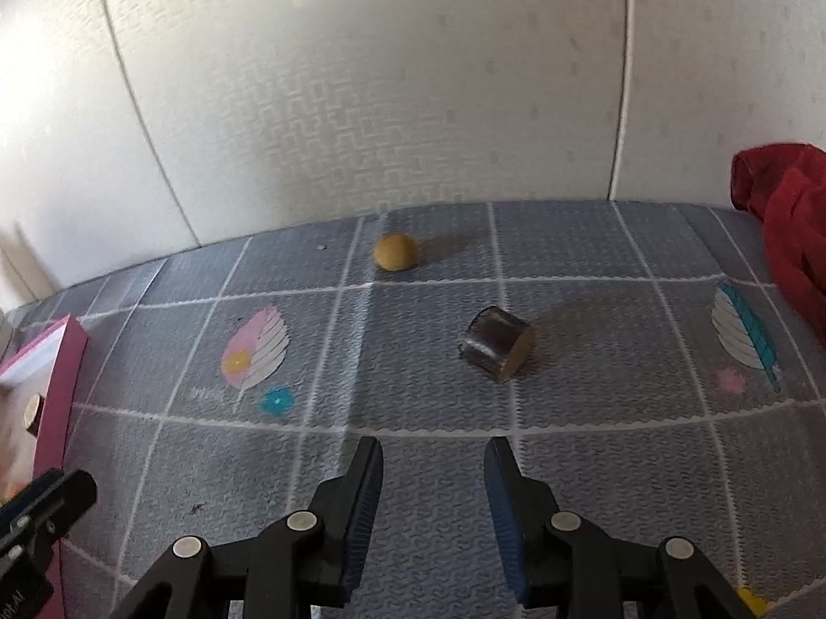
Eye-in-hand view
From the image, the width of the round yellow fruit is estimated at 0.030 m.
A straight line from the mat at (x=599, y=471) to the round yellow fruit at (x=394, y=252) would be 0.179 m long.
